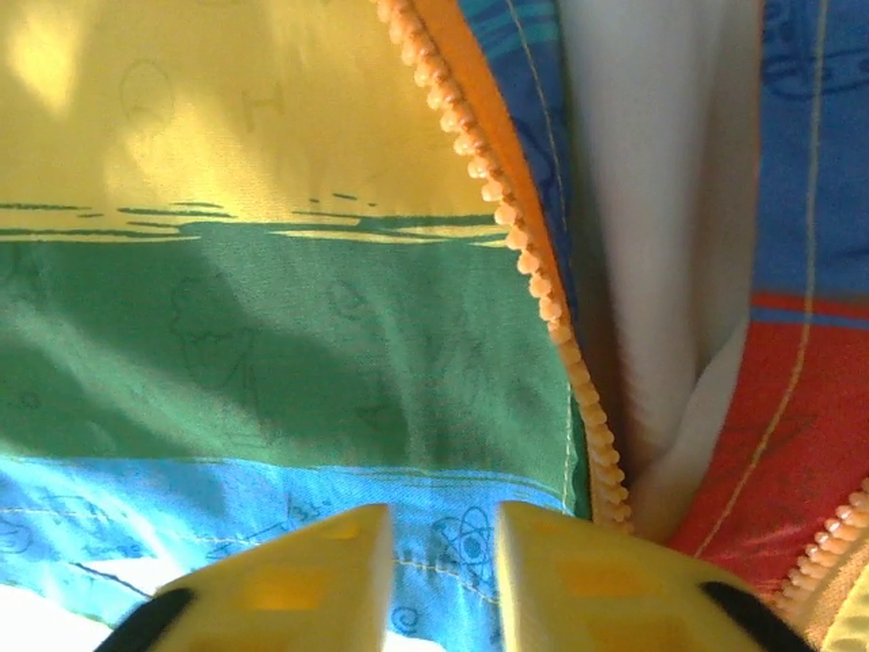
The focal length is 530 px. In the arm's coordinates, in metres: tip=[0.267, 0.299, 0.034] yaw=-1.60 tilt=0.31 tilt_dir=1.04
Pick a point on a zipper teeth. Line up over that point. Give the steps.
Zipper teeth: pixel (849, 523)
Spot straight below the gripper: (461, 486)
Error right in the picture ~ 0.062 m
Error up in the picture ~ 0.008 m (as if seen from straight overhead; perspective puts the point's pixel below the landing spot)
Picture right, in the arm's axes = (cos(yaw), sin(yaw)) = (cos(-1.60), sin(-1.60)) = (-0.029, -1.000)
Picture up, in the arm's axes = (-sin(yaw), cos(yaw)) = (1.000, -0.029)
Move = error right * picture right + error up * picture up = 0.062 * (-0.029, -1.000) + 0.008 * (1.000, -0.029) = (0.006, -0.062) m
Goal = tip + move = (0.267, 0.299) + (0.006, -0.062) = (0.273, 0.237) m
Length of the move = sqrt(0.006**2 + (-0.062)**2) = 0.062 m
Lined up to begin with (within 0.02 m)? 0.062 >= 0.02, so no
